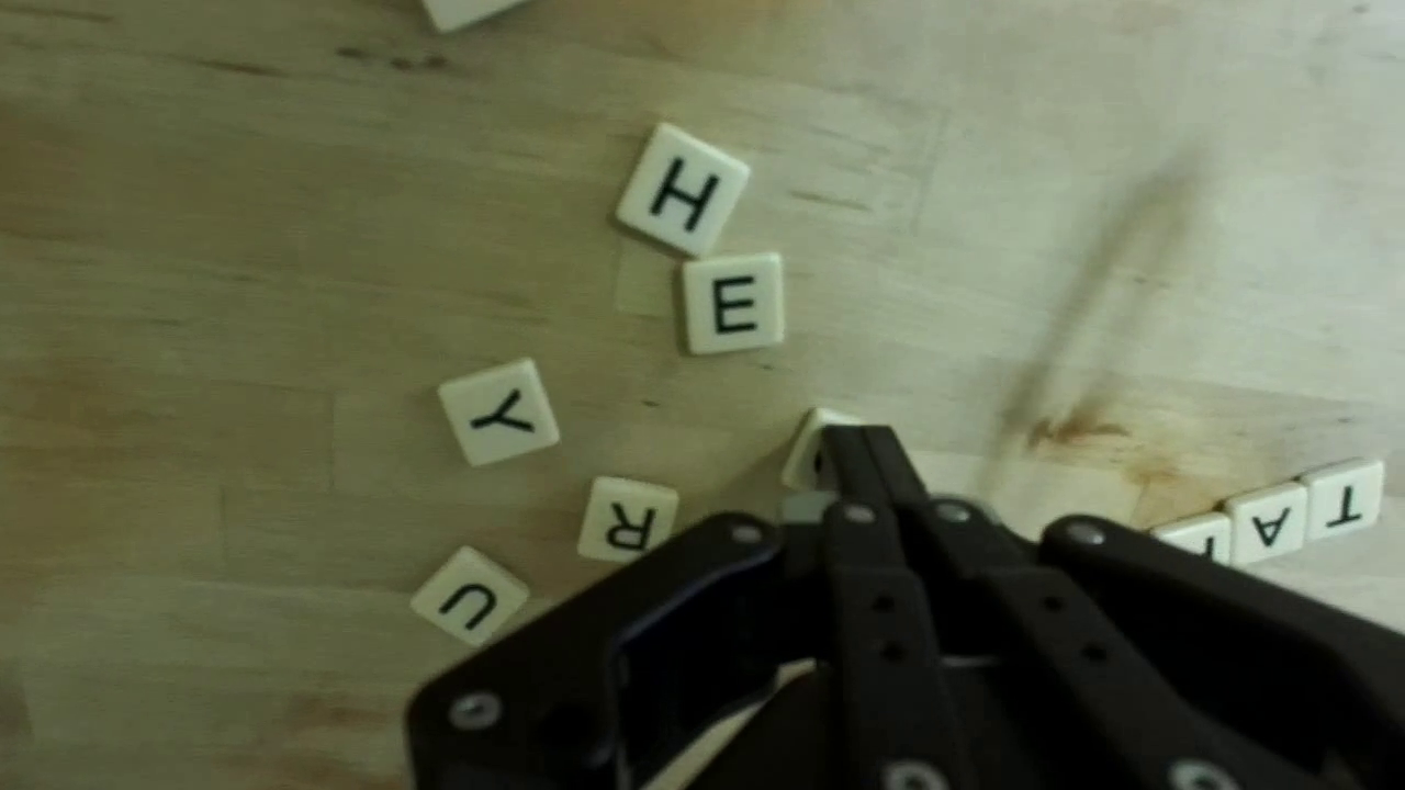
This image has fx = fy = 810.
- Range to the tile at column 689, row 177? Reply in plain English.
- Roughly 144 mm.
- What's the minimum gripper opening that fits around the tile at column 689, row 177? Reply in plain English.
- It's about 19 mm across.
